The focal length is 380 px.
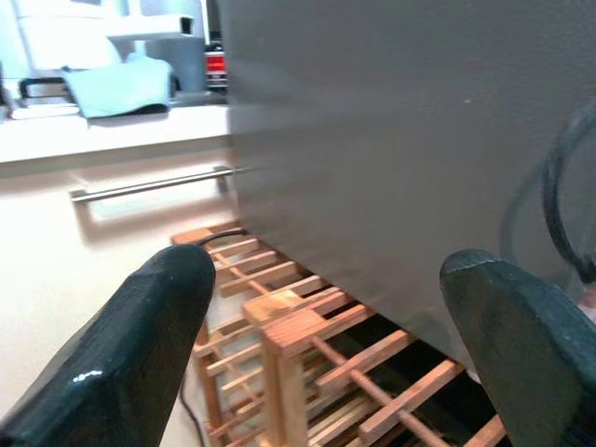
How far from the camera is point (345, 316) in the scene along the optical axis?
349 millimetres

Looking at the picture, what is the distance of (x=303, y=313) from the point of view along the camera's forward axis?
13.95 inches

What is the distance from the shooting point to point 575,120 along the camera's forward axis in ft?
0.601

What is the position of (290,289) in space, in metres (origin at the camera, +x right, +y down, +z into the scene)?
(-0.012, 0.065, 0.395)

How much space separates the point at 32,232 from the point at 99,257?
7.7cm

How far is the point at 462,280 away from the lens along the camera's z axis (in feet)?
0.300

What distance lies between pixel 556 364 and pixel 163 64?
0.547 metres

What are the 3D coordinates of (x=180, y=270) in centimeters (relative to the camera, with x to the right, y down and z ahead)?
(-2.6, 0.9, 8.2)

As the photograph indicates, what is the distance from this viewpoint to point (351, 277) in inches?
14.57

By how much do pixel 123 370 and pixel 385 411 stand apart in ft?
0.789

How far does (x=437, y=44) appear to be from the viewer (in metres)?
0.232

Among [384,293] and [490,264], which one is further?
[384,293]

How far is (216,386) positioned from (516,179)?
561mm

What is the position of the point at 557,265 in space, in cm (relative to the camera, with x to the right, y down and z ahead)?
(14.2, 2.1, 20.8)

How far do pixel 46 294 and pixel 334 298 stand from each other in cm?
34.1

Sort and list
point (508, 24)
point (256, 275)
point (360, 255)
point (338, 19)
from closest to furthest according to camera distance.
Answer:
point (508, 24)
point (338, 19)
point (360, 255)
point (256, 275)

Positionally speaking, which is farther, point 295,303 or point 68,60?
point 68,60

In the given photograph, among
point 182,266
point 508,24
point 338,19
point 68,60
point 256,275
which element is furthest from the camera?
point 68,60

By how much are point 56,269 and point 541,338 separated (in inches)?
19.71

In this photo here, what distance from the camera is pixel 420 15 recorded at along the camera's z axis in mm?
235

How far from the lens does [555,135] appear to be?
192 mm

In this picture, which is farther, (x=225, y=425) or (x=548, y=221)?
(x=225, y=425)

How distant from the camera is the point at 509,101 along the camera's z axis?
207 mm
